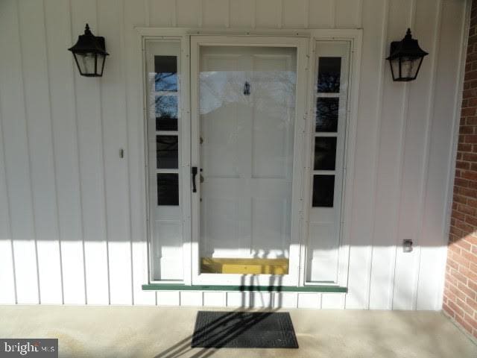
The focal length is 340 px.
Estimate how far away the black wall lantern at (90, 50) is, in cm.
238.9
